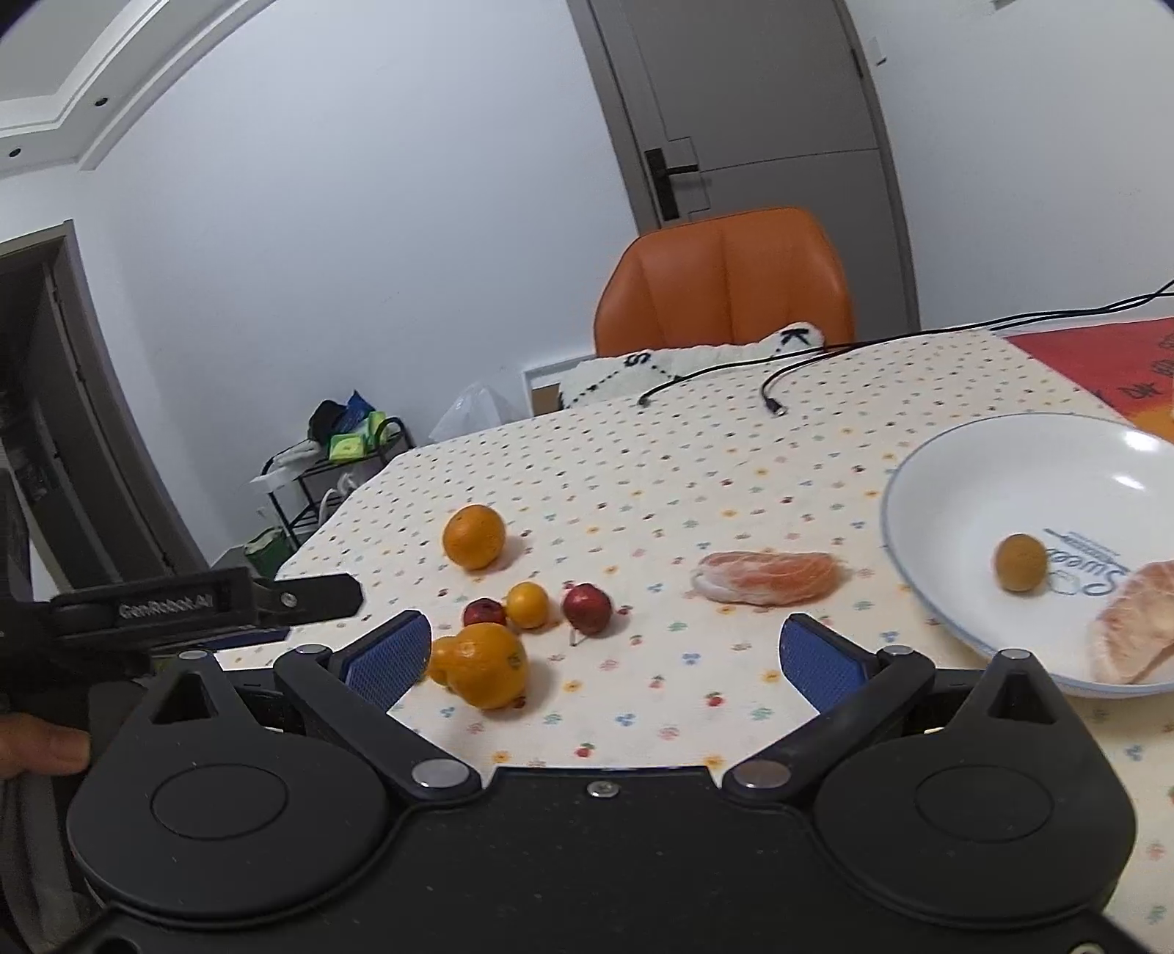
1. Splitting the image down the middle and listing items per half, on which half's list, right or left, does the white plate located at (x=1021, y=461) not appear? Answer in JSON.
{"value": "left"}
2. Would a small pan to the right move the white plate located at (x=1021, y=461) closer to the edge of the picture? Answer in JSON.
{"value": "no"}
